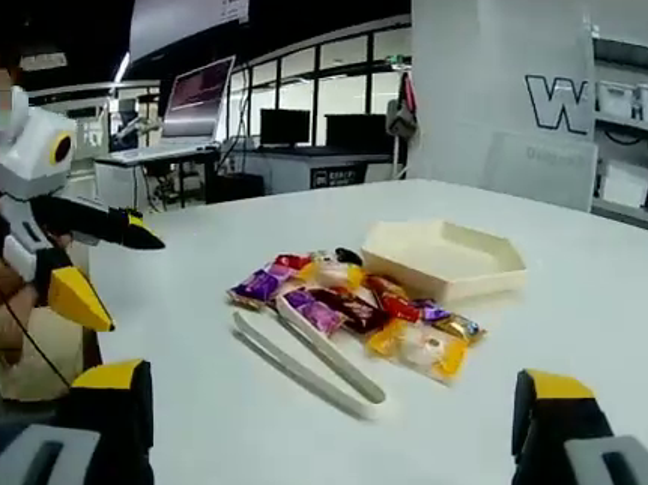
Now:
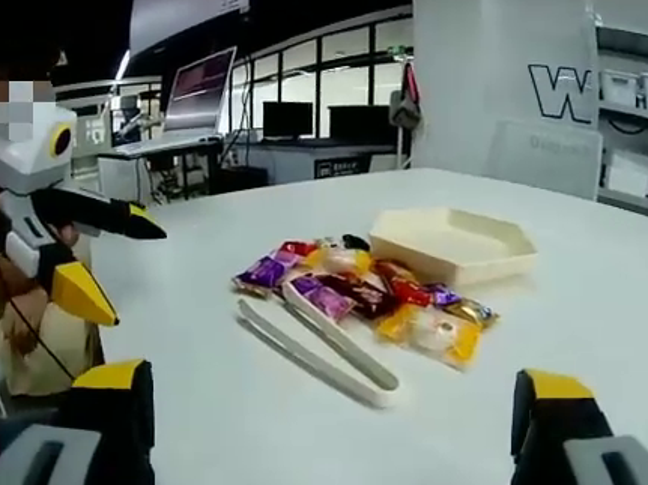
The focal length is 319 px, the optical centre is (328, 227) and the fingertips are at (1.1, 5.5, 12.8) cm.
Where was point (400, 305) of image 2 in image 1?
[390, 320]
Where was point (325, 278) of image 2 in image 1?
[318, 292]
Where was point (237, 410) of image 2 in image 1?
[231, 420]
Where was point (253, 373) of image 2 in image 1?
[247, 384]
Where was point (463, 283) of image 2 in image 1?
[452, 298]
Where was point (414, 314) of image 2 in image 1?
[402, 330]
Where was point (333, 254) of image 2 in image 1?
[325, 268]
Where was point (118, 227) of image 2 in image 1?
[116, 237]
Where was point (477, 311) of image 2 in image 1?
[464, 327]
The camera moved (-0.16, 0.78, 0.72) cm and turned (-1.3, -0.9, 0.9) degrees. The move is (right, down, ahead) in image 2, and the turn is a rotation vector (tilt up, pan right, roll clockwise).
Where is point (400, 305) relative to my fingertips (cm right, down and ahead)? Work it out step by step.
In image 1: (390, 320)
Lens distortion: small
Without the rotation = (390, 320) rotated by (1.3, 0.9, -0.9) degrees = (396, 311)
Disparity in y = 311 − 305 = 6 px, too small to triangulate
Depth by eye ≈ 24.3 cm
Right of the camera ≈ 5.7 cm
Down from the camera ≈ 6.2 cm
From the fingertips = (right, down, depth) − fingertips = (5.7, 6.2, 24.3) − (1.1, 5.5, 12.8) = (4.6, 0.7, 11.5) cm
Would the fingertips close on that exact spot? no
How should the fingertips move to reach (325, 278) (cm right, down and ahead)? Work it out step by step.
In image 1: (318, 292)
Lens distortion: small
Without the rotation = (318, 292) rotated by (1.3, 0.9, -0.9) degrees = (324, 285)
Disparity in y = 285 − 278 = 7 px, too small to triangulate
Depth by eye ≈ 28.8 cm
Right of the camera = (x − centre x) × depth / focal length = (325 − 328) × 28.8 / 319 = -0.3 cm
Down from the camera = (y − centre y) × depth / focal length = (278 − 227) × 28.8 / 319 = 4.6 cm
From the fingertips = (right, down, depth) − fingertips = (-0.3, 4.6, 28.8) − (1.1, 5.5, 12.8) = (-1.4, -0.9, 16.0) cm
Would the fingertips close on that exact spot? no
